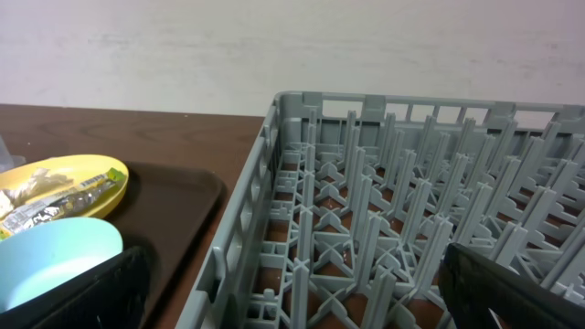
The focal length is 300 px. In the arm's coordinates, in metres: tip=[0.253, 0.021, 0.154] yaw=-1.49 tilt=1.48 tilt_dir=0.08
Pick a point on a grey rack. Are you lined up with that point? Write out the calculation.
Grey rack: pixel (366, 188)
Going straight down, the gripper lands: below the picture
Offset right in the picture ~ 0.071 m
Offset up in the picture ~ 0.163 m
Picture right, in the arm's axes = (cos(yaw), sin(yaw)) = (cos(-1.49), sin(-1.49)) = (0.081, -0.997)
Picture up, in the arm's axes = (-sin(yaw), cos(yaw)) = (0.997, 0.081)
Move = offset right * picture right + offset up * picture up = 0.071 * (0.081, -0.997) + 0.163 * (0.997, 0.081) = (0.168, -0.058) m
Goal = tip + move = (0.253, 0.021) + (0.168, -0.058) = (0.421, -0.037) m
Length of the move = sqrt(0.168**2 + (-0.058)**2) = 0.178 m
Lined up (within 0.02 m)? 0.178 >= 0.02, so no
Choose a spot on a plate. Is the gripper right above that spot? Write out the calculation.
Plate: pixel (58, 249)
Going straight down, the gripper lands: below the picture
Offset right in the picture ~ -0.216 m
Offset up in the picture ~ 0.131 m
Picture right, in the arm's axes = (cos(yaw), sin(yaw)) = (cos(-1.49), sin(-1.49)) = (0.081, -0.997)
Picture up, in the arm's axes = (-sin(yaw), cos(yaw)) = (0.997, 0.081)
Move = offset right * picture right + offset up * picture up = -0.216 * (0.081, -0.997) + 0.131 * (0.997, 0.081) = (0.113, 0.226) m
Goal = tip + move = (0.253, 0.021) + (0.113, 0.226) = (0.366, 0.247) m
Length of the move = sqrt(0.113**2 + 0.226**2) = 0.253 m
Lined up (within 0.02 m)? 0.253 >= 0.02, so no
